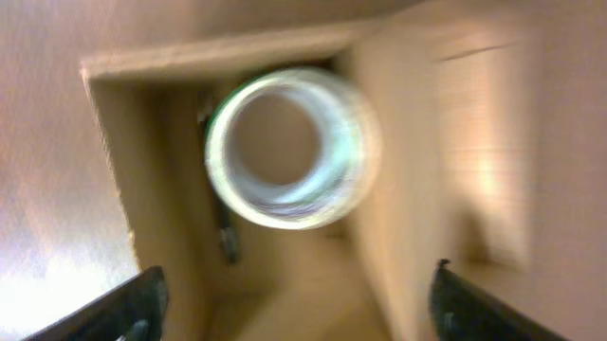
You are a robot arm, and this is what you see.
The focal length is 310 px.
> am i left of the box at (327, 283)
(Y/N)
Y
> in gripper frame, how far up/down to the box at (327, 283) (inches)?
5.5 in down
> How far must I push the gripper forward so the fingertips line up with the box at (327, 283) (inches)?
5.5 in
